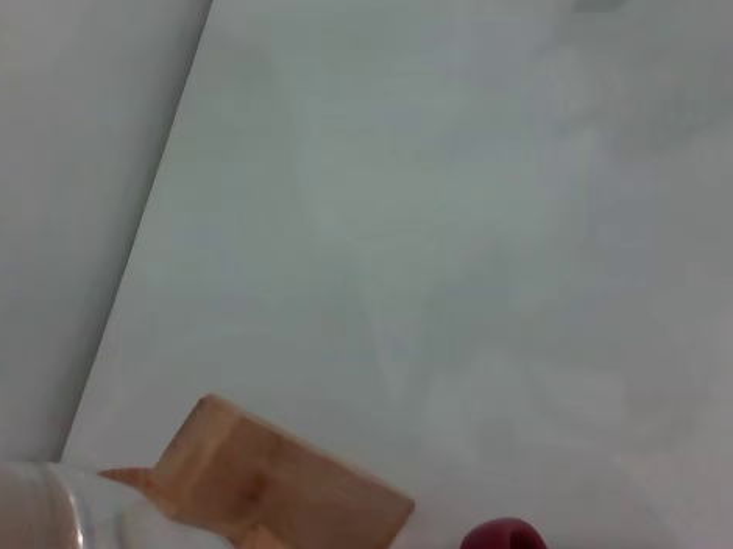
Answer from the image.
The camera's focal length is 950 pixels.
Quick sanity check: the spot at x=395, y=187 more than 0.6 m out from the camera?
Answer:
nope
